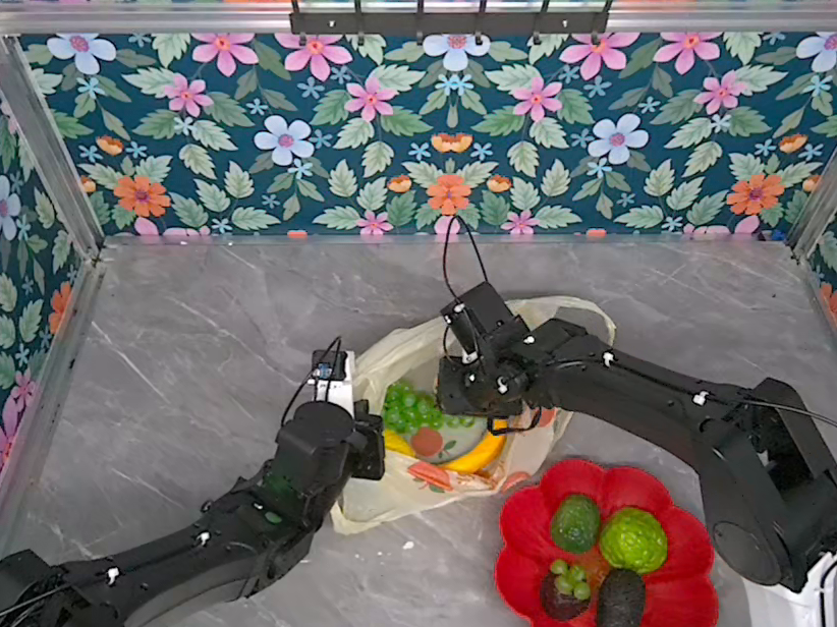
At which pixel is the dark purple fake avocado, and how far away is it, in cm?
(619, 592), 82.8 cm
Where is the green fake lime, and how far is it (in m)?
(632, 537), 0.847 m
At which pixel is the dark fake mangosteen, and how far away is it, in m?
(565, 590), 0.820 m
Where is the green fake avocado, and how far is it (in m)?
(574, 520), 0.875 m
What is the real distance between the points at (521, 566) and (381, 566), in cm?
16.7
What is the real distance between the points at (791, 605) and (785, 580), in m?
0.05
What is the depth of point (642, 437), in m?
0.63
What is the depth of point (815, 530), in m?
0.54
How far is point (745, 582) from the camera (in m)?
0.57
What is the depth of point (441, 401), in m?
0.87
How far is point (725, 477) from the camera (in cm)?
52.1
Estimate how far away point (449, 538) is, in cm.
91.7
